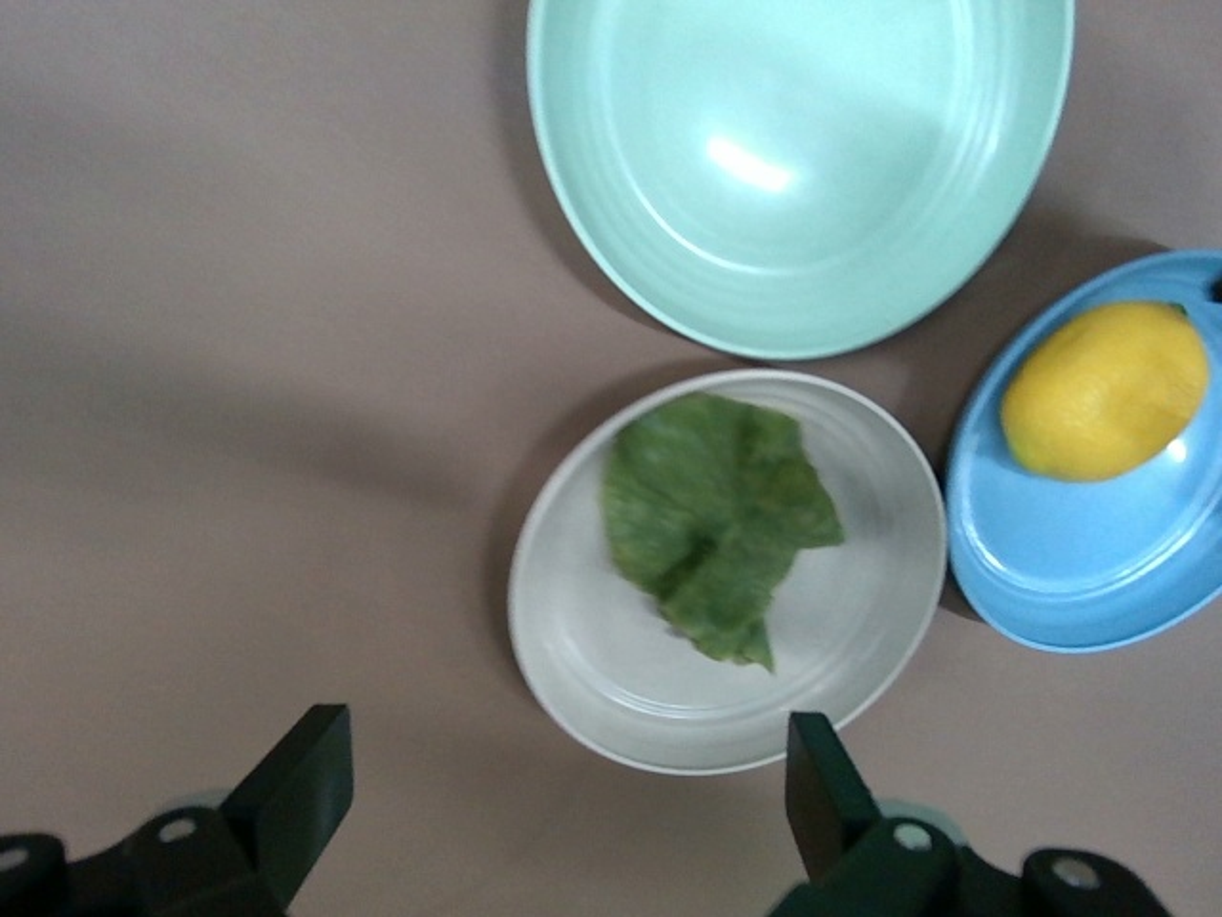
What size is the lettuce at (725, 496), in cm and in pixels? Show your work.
Physical span ~ 10.3 cm
Endpoints: (662, 615), (772, 410)
Span in the image = sqrt((772 - 662)**2 + (615 - 410)**2) = 233 px
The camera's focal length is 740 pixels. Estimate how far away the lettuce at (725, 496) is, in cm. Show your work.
Distance from the camera = focal length * physical span / span in the image = 740 * 10.3 / 233 = 32.7 cm
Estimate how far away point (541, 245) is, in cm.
28.3
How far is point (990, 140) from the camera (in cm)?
28.6
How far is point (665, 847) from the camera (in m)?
0.40
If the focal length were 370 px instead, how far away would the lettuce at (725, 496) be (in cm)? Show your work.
Distance from the camera = focal length * physical span / span in the image = 370 * 10.3 / 233 = 16.4 cm
